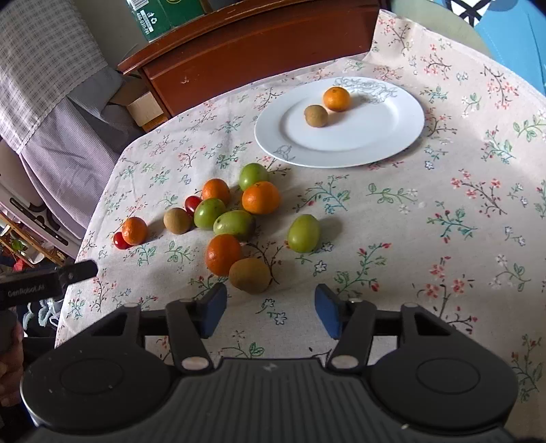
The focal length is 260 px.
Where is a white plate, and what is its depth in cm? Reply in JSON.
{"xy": [384, 122], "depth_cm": 25.1}
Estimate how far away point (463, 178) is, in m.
0.180
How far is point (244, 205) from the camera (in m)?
0.219
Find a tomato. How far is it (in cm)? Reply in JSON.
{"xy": [120, 243], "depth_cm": 26.7}
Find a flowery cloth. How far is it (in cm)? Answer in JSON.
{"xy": [440, 225], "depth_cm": 16.6}
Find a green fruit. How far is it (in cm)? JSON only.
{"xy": [304, 232], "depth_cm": 18.4}
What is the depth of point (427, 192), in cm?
18.6
